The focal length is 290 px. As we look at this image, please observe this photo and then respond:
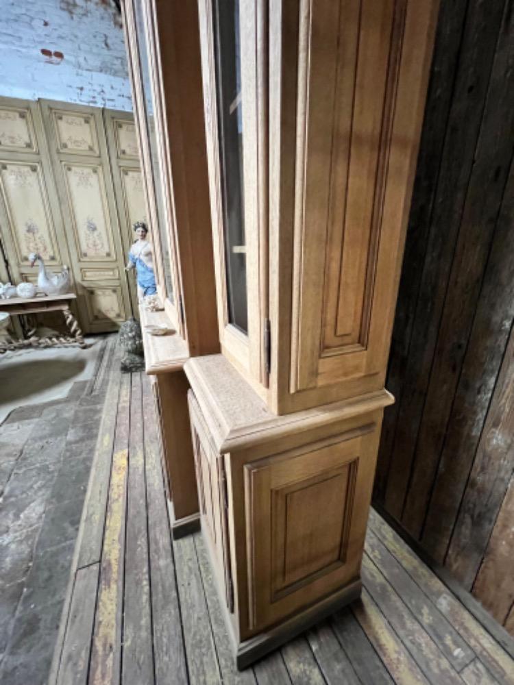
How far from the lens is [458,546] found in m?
1.09

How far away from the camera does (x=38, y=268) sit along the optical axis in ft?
12.7

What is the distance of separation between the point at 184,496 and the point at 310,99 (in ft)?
4.67

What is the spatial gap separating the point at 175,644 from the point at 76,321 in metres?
3.97

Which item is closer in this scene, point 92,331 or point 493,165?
point 493,165

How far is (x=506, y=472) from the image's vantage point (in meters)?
0.91

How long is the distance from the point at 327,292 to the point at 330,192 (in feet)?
0.64

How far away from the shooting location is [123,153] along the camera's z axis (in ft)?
12.8

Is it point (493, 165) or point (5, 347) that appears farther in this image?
point (5, 347)

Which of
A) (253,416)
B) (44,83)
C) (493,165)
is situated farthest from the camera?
(44,83)

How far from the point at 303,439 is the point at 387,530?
1.04 m

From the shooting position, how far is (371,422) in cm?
83

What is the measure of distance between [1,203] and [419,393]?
16.0ft

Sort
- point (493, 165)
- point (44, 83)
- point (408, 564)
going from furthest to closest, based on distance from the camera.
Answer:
point (44, 83)
point (408, 564)
point (493, 165)

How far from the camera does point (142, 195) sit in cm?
412

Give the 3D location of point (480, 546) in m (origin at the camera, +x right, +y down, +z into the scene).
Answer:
(0.77, 0.70, 1.01)

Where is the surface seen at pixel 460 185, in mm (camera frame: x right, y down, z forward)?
(640, -492, 921)

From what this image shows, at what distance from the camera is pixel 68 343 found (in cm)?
397

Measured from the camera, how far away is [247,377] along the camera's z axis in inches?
32.5

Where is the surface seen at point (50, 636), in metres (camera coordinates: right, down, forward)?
(-0.73, 1.04, 1.04)

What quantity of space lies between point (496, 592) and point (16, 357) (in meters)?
4.69

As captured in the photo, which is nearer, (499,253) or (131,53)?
(499,253)

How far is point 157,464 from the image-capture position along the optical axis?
5.80 feet
